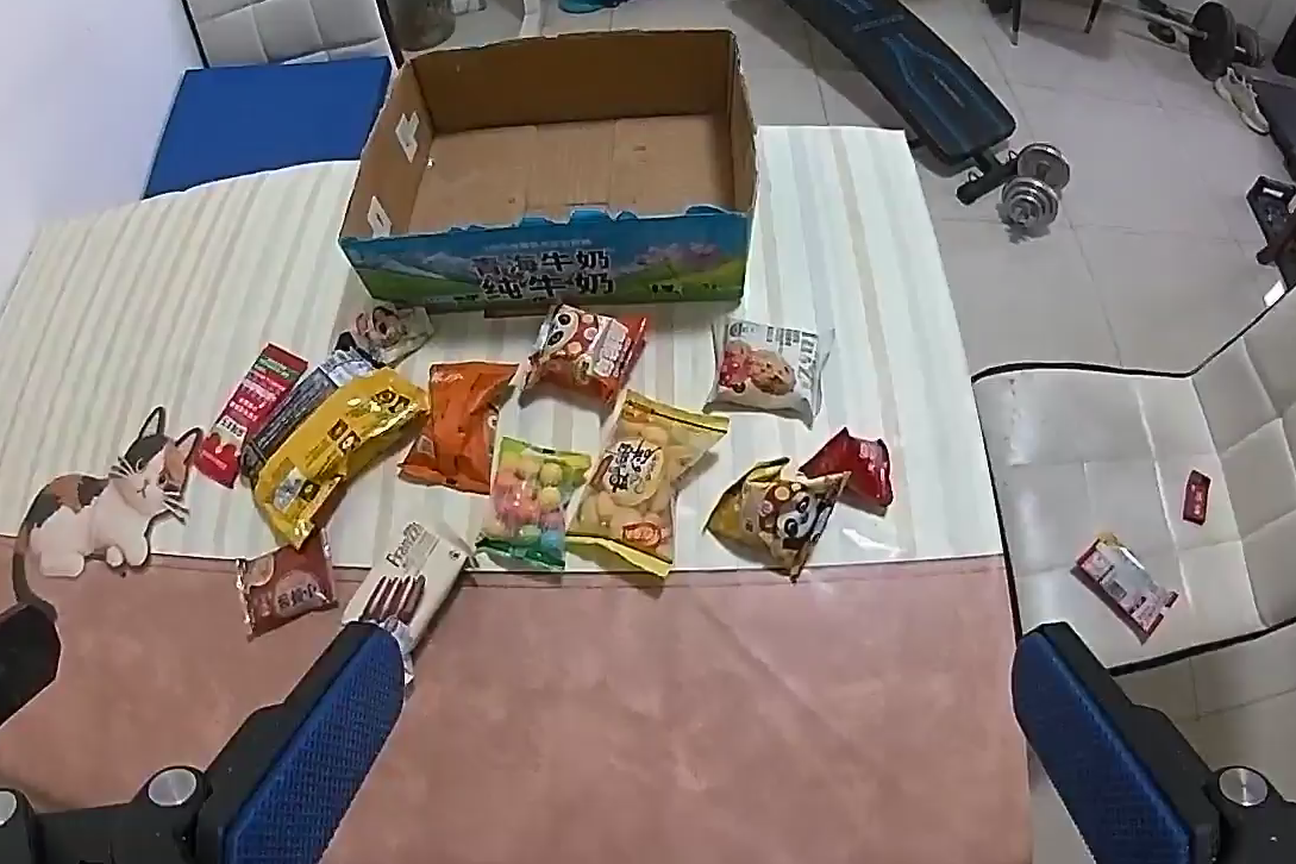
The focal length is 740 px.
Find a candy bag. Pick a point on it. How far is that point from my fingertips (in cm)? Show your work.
Where the fingertips would meet: pixel (714, 607), depth: about 12.9 cm
Candy bag: pixel (624, 513), depth: about 49.0 cm
Ahead = object depth - fingertip depth = 49.0 - 12.9 = 36.1 cm
Right of the fingertips: about -5.8 cm
Down from the fingertips: about 3.6 cm
Total distance = sqrt(ahead^2 + right^2 + down^2) = sqrt(36.1^2 + (-5.8)^2 + 3.6^2) = 36.7 cm
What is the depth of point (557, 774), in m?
0.41
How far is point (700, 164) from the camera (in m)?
0.63
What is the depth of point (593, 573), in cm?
47.4
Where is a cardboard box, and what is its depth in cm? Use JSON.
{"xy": [577, 164], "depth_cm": 62.1}
